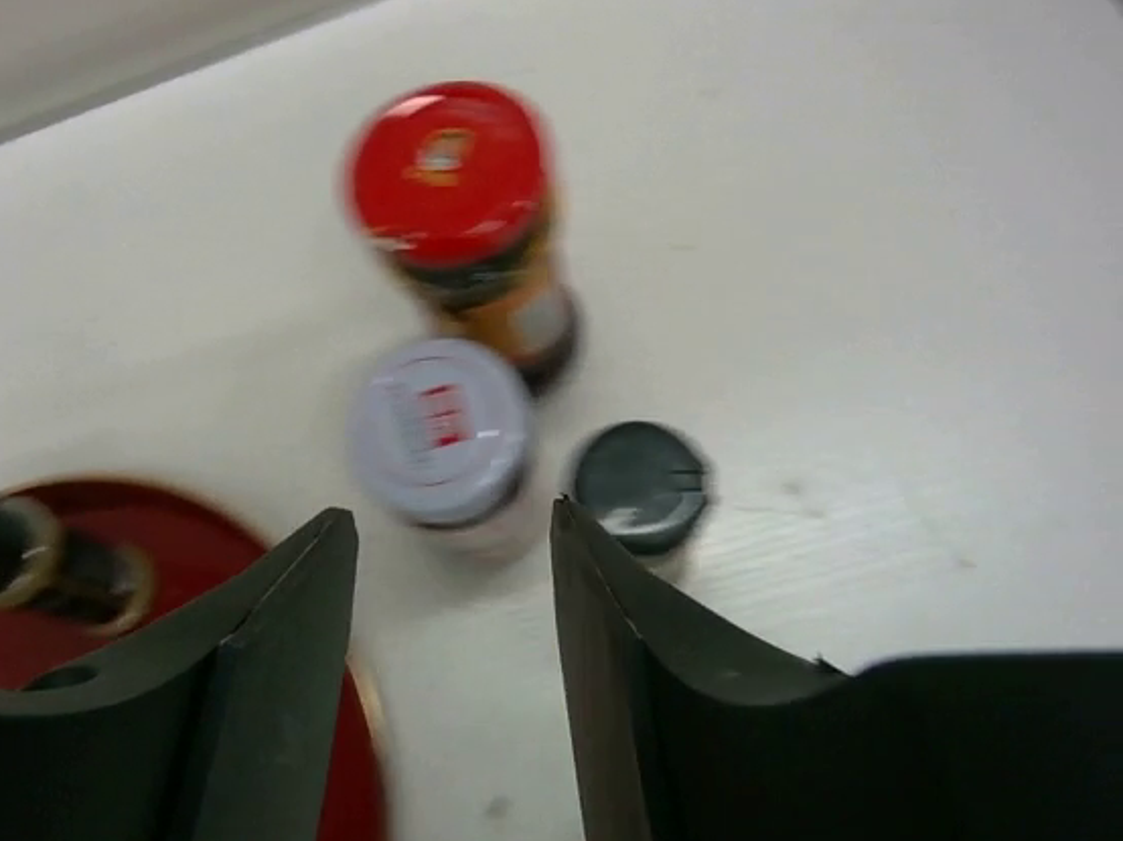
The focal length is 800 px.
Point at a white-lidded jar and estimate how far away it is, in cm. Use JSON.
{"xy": [440, 428], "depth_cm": 25.8}
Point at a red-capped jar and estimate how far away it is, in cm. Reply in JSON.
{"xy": [448, 171], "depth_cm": 24.3}
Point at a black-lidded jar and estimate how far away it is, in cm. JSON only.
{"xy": [639, 475], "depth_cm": 23.1}
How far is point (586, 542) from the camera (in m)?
0.120
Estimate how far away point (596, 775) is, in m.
0.103
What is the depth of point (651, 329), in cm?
35.8
